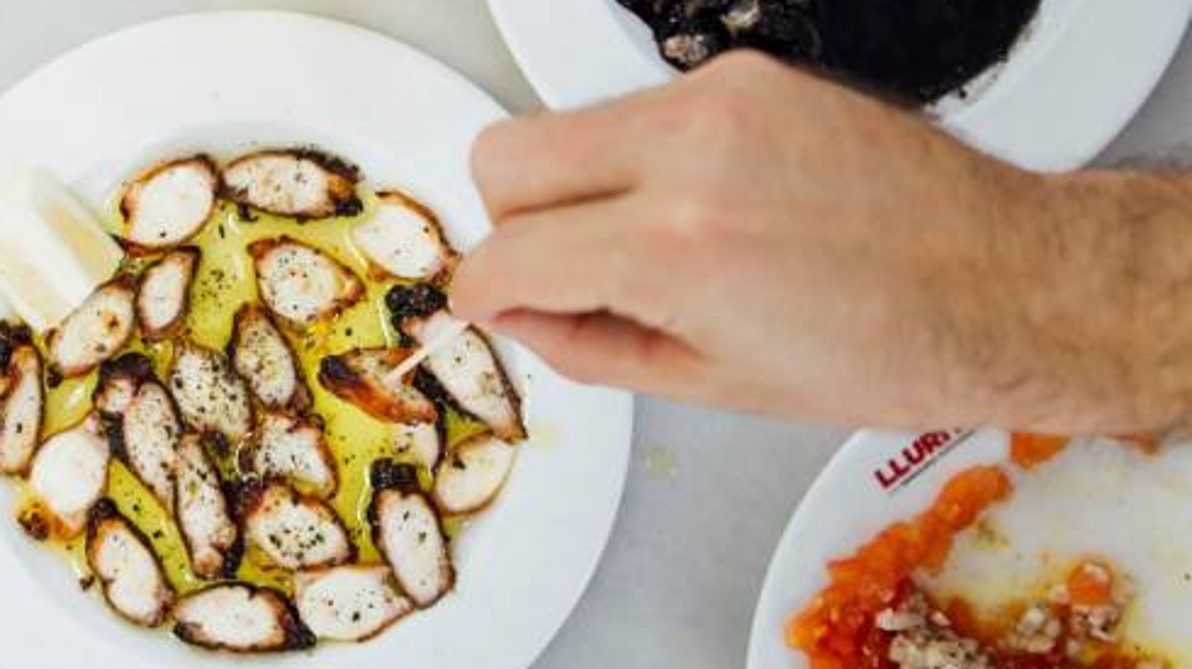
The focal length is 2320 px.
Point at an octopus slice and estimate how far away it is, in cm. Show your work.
Position in the image: (458, 361)
Opposite edges: (400, 290), (521, 436)
Span in the image = √((521 - 400)² + (436 - 290)²) = 190 px
Actual span ≈ 5.6 cm
Distance from the camera = focal length × actual span / span in the image = 2320 × 5.6 / 190 = 68.4 cm
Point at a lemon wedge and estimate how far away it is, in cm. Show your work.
Position in the image: (45, 249)
Opposite edges: (20, 173), (64, 319)
Span in the image = √((64 - 20)² + (319 - 173)²) = 152 px
Actual span ≈ 4.5 cm
Distance from the camera = focal length × actual span / span in the image = 2320 × 4.5 / 152 = 68.7 cm
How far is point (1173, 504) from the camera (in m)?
0.67
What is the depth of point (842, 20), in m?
0.66
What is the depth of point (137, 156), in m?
0.69
